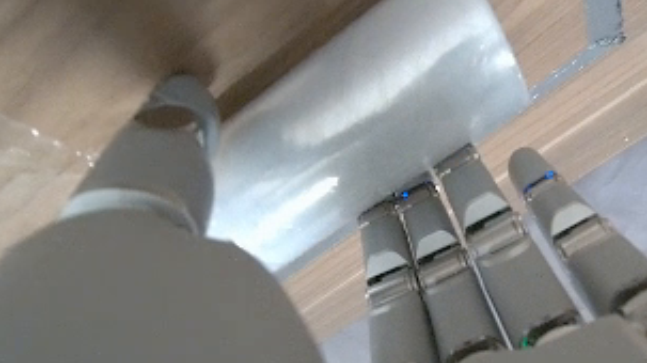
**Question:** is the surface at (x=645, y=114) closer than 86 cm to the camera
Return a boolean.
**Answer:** True

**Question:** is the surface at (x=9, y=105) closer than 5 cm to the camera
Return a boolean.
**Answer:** False

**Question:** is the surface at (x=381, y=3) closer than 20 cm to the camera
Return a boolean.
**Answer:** True

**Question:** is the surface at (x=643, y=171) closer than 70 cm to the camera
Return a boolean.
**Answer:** True

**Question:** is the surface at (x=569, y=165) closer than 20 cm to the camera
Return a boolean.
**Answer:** False

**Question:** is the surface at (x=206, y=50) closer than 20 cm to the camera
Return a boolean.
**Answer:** True

